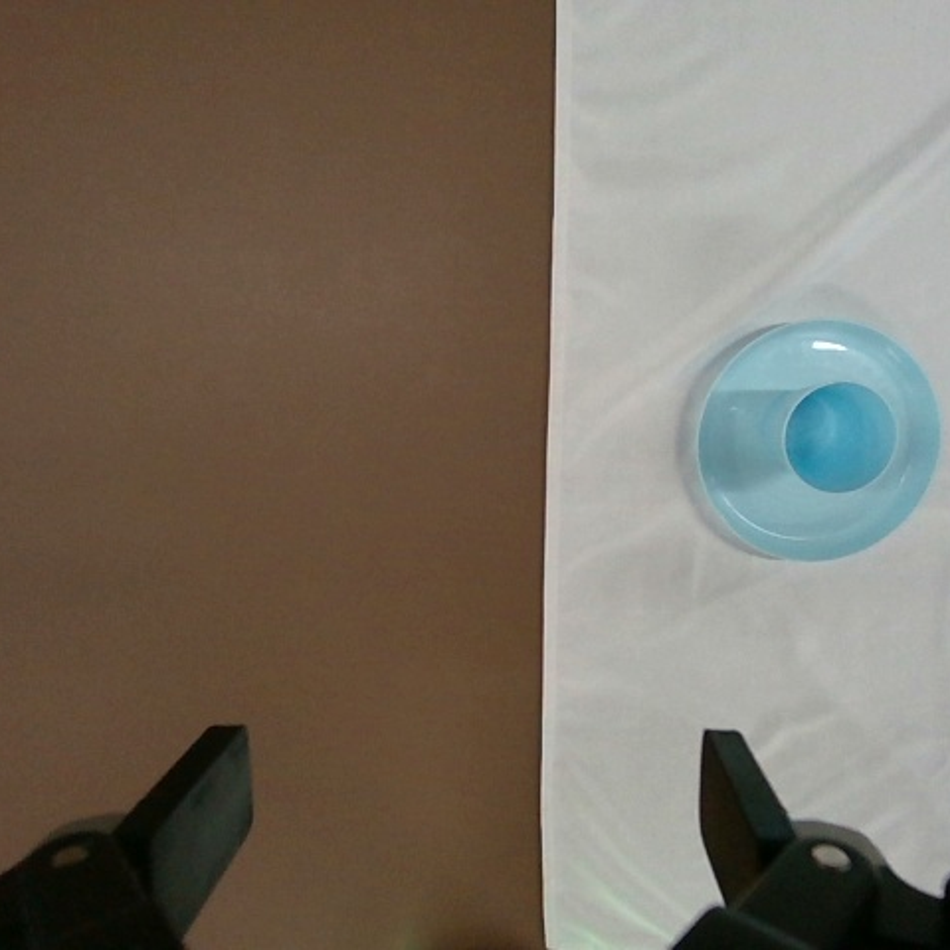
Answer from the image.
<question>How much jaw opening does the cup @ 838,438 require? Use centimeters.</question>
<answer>8.2 cm</answer>
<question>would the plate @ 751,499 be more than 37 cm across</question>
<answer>No</answer>
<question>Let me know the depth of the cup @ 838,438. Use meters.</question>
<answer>0.584 m</answer>
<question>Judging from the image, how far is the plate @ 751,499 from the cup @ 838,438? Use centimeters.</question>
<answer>8.0 cm</answer>
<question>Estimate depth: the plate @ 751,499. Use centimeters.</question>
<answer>59.6 cm</answer>
